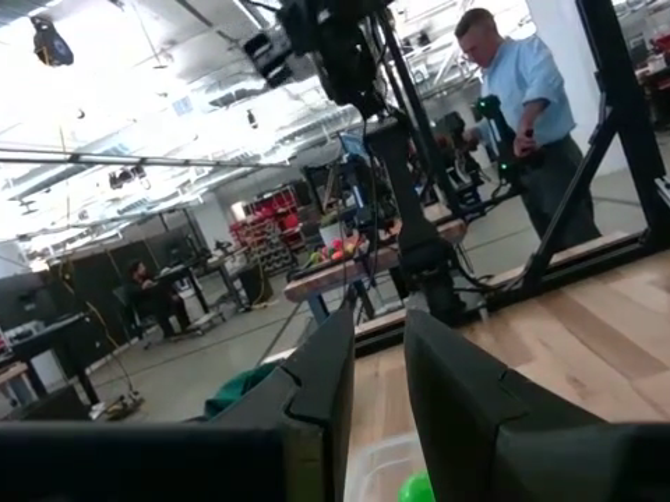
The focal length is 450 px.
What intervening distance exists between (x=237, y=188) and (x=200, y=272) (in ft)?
3.535

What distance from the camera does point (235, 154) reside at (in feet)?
17.271

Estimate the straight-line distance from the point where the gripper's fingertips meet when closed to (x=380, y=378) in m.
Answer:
0.587

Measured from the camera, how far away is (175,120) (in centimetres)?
514.6

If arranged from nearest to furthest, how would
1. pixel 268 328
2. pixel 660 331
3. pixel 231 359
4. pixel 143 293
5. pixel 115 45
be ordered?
pixel 660 331 < pixel 115 45 < pixel 231 359 < pixel 268 328 < pixel 143 293

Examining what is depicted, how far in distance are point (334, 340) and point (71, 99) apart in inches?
188.62

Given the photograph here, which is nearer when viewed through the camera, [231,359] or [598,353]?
[598,353]

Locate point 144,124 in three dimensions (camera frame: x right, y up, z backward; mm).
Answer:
(-2138, 1419, -5120)

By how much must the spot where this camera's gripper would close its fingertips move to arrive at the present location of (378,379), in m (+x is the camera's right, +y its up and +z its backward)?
(0.053, -0.171, -0.556)

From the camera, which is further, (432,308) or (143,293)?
(143,293)

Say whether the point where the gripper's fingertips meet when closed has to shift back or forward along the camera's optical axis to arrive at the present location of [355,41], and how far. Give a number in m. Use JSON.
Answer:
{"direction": "forward", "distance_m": 0.381}

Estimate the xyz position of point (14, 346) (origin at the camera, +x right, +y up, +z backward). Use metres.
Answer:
(-2.455, -0.734, -3.484)

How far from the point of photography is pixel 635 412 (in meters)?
0.378

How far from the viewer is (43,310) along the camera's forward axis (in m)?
3.902

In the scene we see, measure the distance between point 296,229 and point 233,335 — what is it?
138.7cm

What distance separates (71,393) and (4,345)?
2.922ft

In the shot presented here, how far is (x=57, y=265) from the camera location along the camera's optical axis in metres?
4.428

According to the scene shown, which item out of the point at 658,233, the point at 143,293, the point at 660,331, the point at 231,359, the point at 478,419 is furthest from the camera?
the point at 143,293

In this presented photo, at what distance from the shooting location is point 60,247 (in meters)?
4.783

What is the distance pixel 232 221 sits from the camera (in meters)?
5.347

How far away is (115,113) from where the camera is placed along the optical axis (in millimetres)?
4585

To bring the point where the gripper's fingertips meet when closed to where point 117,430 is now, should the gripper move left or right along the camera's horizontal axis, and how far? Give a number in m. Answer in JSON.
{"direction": "left", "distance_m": 0.030}

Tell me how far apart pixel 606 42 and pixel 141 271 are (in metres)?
5.194

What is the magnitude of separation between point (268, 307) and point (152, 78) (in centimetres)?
271.2

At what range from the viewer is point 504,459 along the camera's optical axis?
5.6 centimetres

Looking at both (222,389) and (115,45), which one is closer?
(222,389)

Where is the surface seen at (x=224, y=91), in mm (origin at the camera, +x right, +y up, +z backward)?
(-1211, 1749, -4979)
